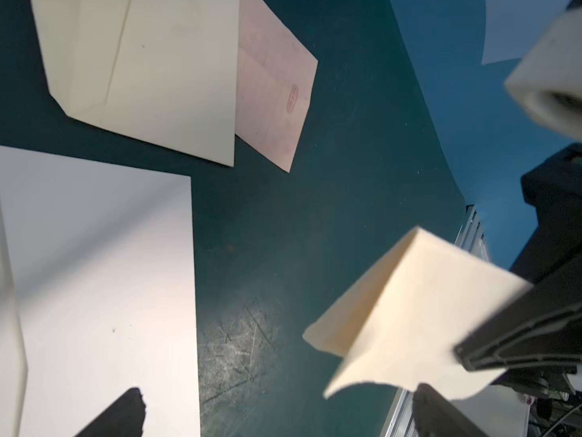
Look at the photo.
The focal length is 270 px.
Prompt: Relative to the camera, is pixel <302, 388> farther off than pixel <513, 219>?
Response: no

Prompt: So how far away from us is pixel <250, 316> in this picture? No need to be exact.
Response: 22 cm

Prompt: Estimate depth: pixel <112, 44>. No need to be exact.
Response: 18 cm

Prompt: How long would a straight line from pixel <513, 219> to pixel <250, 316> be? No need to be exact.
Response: 60 cm

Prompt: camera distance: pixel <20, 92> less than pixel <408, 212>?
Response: yes

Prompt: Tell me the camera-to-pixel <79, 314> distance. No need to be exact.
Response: 15 cm

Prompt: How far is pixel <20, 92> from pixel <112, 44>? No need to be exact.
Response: 6 cm

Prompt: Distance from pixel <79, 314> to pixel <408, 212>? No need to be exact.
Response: 40 cm

